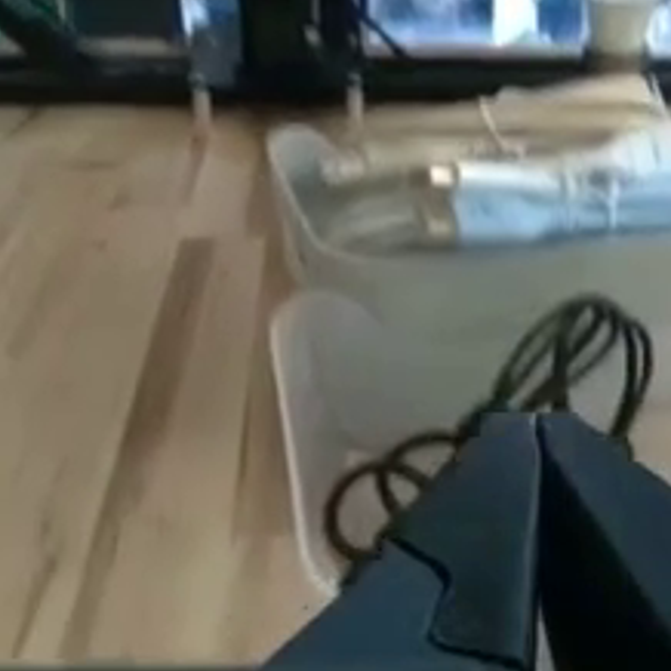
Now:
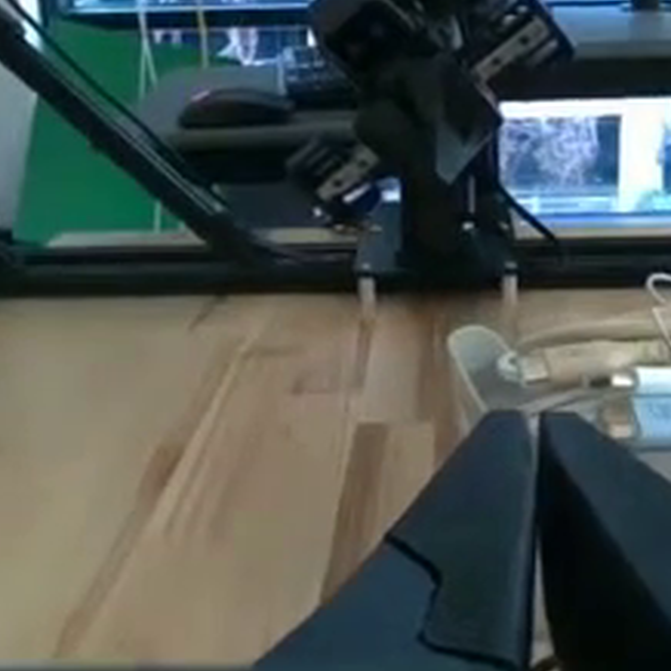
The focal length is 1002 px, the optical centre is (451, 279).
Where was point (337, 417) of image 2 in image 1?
[160, 232]
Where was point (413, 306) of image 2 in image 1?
[251, 119]
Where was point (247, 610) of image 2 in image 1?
[47, 428]
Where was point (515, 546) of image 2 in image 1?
on the gripper
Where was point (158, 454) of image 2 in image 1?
out of view
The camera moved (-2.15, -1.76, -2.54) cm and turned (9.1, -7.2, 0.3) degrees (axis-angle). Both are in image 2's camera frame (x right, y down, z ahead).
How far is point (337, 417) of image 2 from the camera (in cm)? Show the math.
Same point in image 1: (160, 232)
Lens distortion: small
With the camera's turn undone = (160, 232) rotated by (-9.1, 7.2, -0.3) degrees = (292, 392)
Disparity in x = 292 − 337 = -45 px
Pixels from centre = 292 − 451 = -159 px
Depth = (focal length × move right − pixels from centre × move ahead) / disparity = (1002 × (-2.15) − (-159) × (-2.54)) / (-45) = (-2154.3 − 403.86) / (-45) = -2558.16 / (-45) = 56.8 cm
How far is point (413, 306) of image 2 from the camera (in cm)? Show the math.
Same point in image 1: (251, 119)
Lens distortion: small
With the camera's turn undone = (251, 119) rotated by (-9.1, 7.2, -0.3) degrees = (381, 282)
Disparity in x = 381 − 413 = -32 px
Pixels from centre = 381 − 451 = -70 px
Depth = (focal length × move right − pixels from centre × move ahead) / disparity = (1002 × (-2.15) − (-70) × (-2.54)) / (-32) = (-2154.3 − 177.8) / (-32) = -2332.1 / (-32) = 72.9 cm
